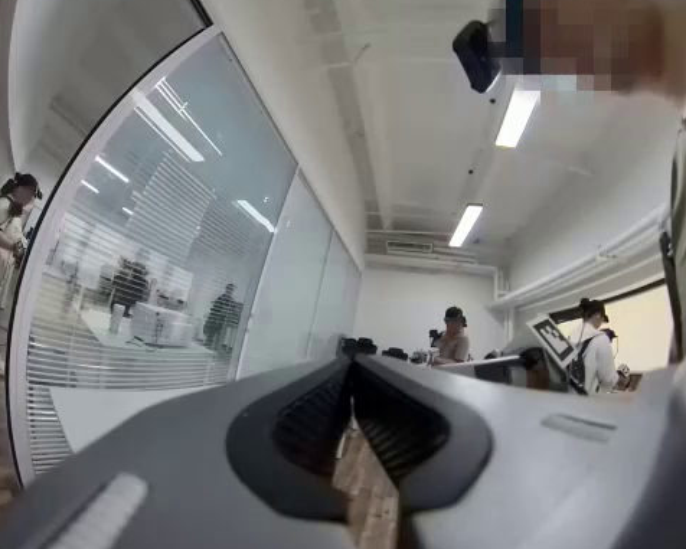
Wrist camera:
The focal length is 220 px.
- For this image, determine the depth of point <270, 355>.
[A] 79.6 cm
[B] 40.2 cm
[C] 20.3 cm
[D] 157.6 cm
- D
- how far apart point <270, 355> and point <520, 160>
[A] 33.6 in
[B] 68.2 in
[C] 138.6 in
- C
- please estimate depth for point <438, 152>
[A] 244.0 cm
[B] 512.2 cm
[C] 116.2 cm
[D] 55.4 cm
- A
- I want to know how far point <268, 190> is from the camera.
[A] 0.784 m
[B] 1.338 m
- B
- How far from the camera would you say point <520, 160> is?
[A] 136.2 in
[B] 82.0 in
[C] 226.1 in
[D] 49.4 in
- B
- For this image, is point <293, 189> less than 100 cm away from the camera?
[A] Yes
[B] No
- B
